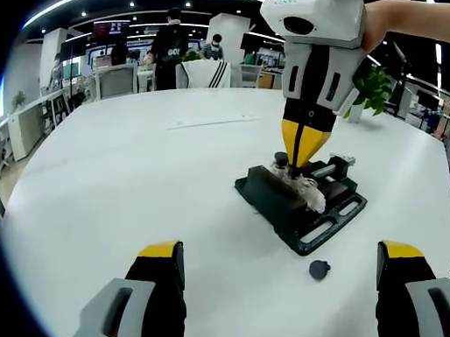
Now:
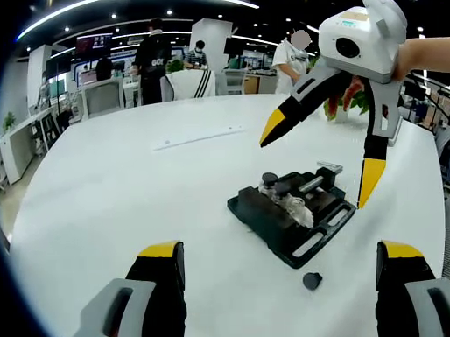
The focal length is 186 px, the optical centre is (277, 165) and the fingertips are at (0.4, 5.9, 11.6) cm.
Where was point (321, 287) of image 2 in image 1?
[328, 276]
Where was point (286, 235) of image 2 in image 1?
[295, 218]
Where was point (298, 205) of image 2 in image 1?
[310, 186]
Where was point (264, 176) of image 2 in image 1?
[277, 155]
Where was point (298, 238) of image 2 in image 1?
[307, 224]
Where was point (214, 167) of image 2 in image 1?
[225, 150]
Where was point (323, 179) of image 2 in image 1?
[335, 168]
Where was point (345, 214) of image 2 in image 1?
[356, 205]
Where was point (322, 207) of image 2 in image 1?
[333, 195]
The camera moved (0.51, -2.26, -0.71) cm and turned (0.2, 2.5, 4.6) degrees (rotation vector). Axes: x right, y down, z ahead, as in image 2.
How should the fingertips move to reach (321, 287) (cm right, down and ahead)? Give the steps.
In image 1: (328, 276)
Lens distortion: too large to triangulate
Depth ≈ 15.8 cm
Right of the camera ≈ 4.5 cm
Down from the camera ≈ 12.7 cm
From the fingertips = (right, down, depth) - fingertips = (4.5, 12.7, 15.8) - (0.4, 5.9, 11.6) = (4.1, 6.8, 4.2) cm
Would closing now pinch that exact spot? no
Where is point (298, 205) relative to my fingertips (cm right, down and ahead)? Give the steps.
In image 1: (310, 186)
Lens distortion: small
Corrected for the turn = (310, 186) rotated by (-0.2, -2.5, -4.6) degrees = (303, 184)
Shift in y = 184 - 205 = -21 px
Pixels from centre = 184 - 165 = 19 px
Depth = (focal length · move down - pixels from centre · move ahead) / shift = (186 · (-2.26) - 19 · (-0.71)) / (-21) = (-420.36 - (-13.49)) / (-21) = -406.87 / (-21) = 19.4 cm
Right of the camera = (x - centre x) · depth / focal length = (298 - 277) · 19.4 / 186 = 2.2 cm
Down from the camera = (y - centre y) · depth / focal length = (205 - 165) · 19.4 / 186 = 4.2 cm
From the fingertips = (right, down, depth) - fingertips = (2.2, 4.2, 19.4) - (0.4, 5.9, 11.6) = (1.8, -1.7, 7.8) cm
Would closing now pinch that exact spot? no
